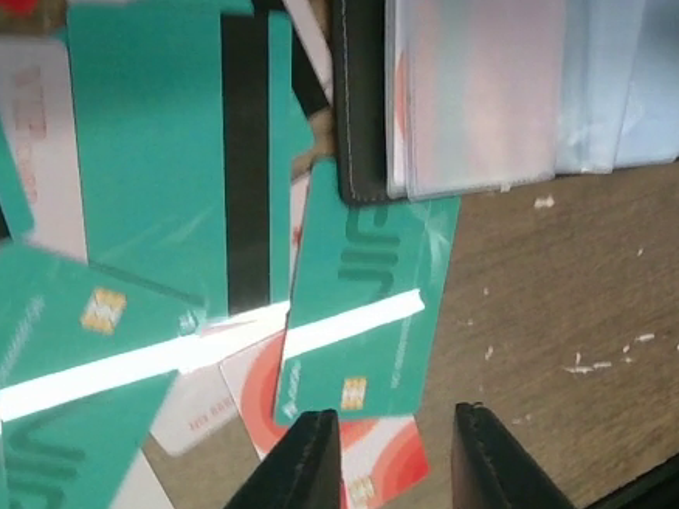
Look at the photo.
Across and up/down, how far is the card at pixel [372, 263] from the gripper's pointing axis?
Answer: left: 0.3 in, down: 0.9 in
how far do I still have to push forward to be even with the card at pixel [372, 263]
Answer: approx. 3.9 in
